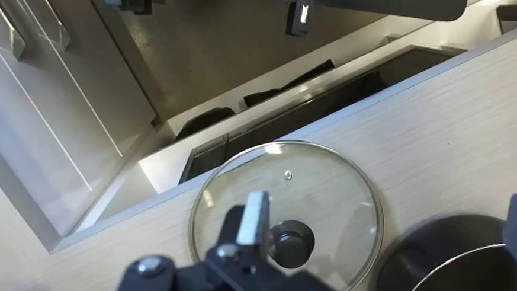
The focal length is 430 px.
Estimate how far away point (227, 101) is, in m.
1.358
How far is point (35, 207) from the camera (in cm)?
57.5
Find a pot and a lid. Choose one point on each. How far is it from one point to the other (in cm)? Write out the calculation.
Pot: pixel (440, 246), depth ~ 51.8 cm
Lid: pixel (333, 200), depth ~ 55.3 cm
Offset across the image ~ 13.6 cm
Depth offset = 55.3 - 51.8 = 3.5 cm
Distance = sqrt(offset across the image**2 + depth offset**2) = sqrt(13.6**2 + 3.5**2) = 14.0 cm
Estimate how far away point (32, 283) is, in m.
0.558
